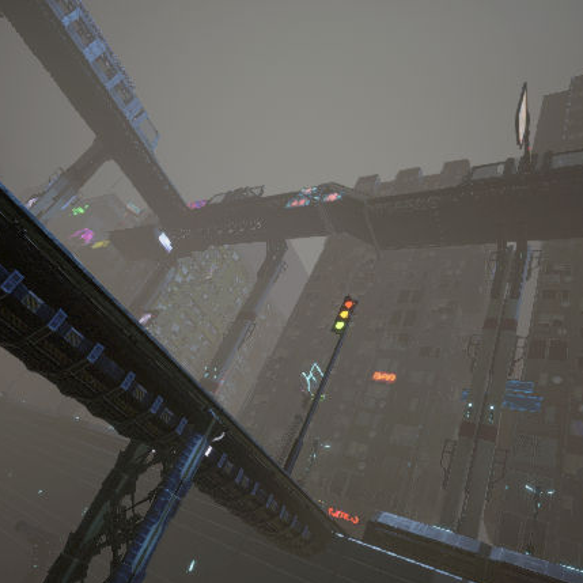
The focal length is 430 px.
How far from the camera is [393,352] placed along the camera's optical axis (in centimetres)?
4215

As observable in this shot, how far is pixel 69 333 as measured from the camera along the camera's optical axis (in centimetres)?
1066

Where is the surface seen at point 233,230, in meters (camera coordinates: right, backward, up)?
(-7.08, -52.61, 6.89)

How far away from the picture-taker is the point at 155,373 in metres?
12.6

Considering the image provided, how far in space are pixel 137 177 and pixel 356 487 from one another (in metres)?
42.4

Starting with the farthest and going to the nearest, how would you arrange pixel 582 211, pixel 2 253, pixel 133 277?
pixel 133 277 → pixel 582 211 → pixel 2 253

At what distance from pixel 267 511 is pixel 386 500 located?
19.4 m

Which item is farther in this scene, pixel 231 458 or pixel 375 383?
pixel 375 383

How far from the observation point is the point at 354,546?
21.7 metres

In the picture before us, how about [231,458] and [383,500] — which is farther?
[383,500]

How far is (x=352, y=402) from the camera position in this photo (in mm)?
41635

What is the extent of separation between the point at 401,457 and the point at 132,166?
43.1 meters

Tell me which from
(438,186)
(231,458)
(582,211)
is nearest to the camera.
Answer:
(231,458)

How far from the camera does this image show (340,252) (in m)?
56.8

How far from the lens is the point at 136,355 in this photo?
12.0 metres

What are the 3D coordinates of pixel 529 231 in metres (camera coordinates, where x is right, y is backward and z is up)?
(18.23, -35.65, 4.30)

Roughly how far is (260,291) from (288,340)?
6415 mm

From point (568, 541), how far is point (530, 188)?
24.3 m

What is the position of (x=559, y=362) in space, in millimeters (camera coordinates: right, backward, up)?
(20828, -34849, -5767)

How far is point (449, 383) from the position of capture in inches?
1687

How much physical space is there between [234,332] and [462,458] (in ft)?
84.6

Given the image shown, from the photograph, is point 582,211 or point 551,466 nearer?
point 551,466

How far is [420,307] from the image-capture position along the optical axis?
44744mm
